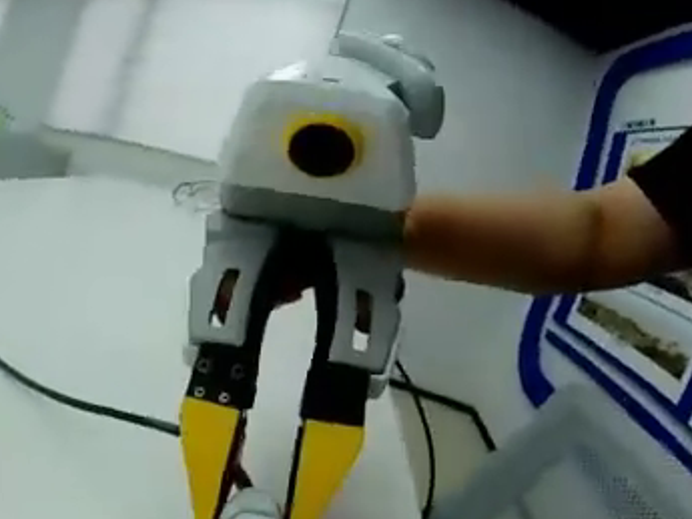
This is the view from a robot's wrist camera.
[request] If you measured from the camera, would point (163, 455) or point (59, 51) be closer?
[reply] point (163, 455)
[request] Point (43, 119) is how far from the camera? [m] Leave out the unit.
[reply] 2.140
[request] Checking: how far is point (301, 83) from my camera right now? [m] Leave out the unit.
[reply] 0.139
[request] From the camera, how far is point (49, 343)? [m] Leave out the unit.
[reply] 0.316
